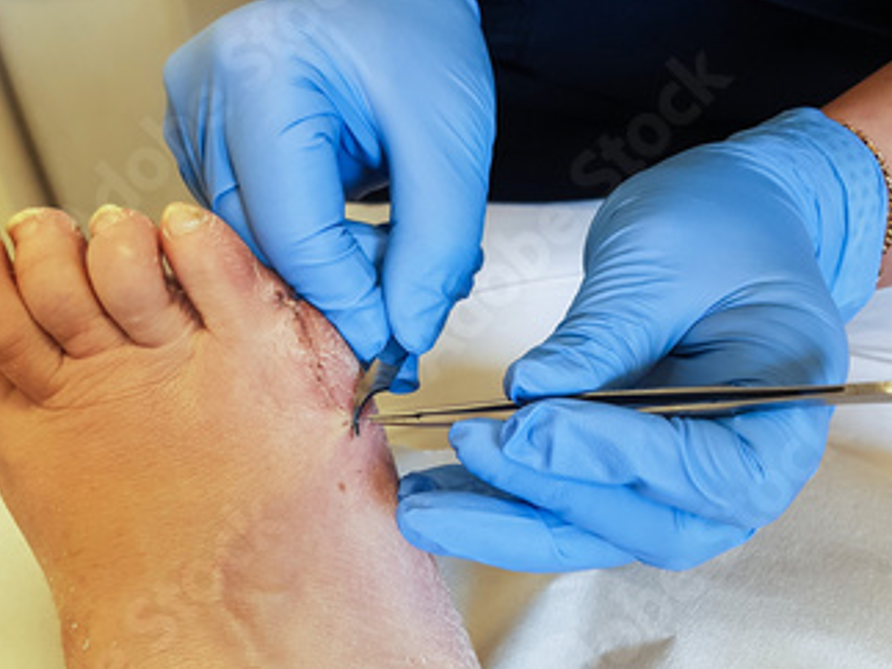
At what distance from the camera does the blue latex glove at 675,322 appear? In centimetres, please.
~38.3 cm
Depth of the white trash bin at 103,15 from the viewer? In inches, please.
~27.0 in
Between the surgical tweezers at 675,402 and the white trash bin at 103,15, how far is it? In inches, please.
~17.5 in
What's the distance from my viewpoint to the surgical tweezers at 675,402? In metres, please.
~0.347 m
